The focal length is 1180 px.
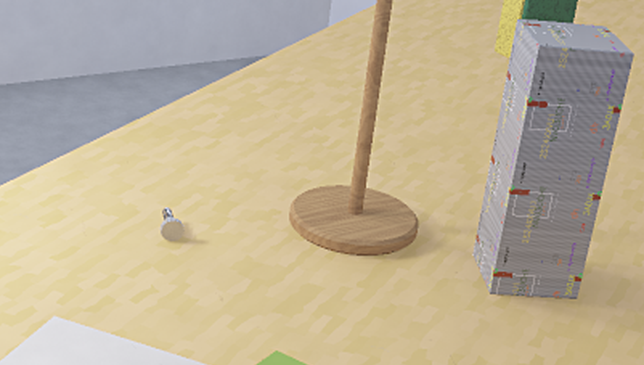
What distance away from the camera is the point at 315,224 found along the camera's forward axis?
98.7 centimetres

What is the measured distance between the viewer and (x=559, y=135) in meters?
0.887

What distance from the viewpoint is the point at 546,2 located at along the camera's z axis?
100.0 cm

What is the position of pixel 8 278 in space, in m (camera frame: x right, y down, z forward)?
(-0.232, 0.071, 0.878)

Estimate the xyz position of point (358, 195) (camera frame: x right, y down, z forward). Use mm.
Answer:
(31, 11, 1004)

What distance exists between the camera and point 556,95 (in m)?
0.873

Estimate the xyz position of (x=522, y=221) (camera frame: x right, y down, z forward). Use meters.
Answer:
(0.155, 0.030, 0.915)

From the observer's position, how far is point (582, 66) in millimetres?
865

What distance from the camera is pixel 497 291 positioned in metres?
0.941

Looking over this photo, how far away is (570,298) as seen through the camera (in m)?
0.950

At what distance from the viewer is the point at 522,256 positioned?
3.048ft

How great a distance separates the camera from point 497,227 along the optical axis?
93.3 centimetres
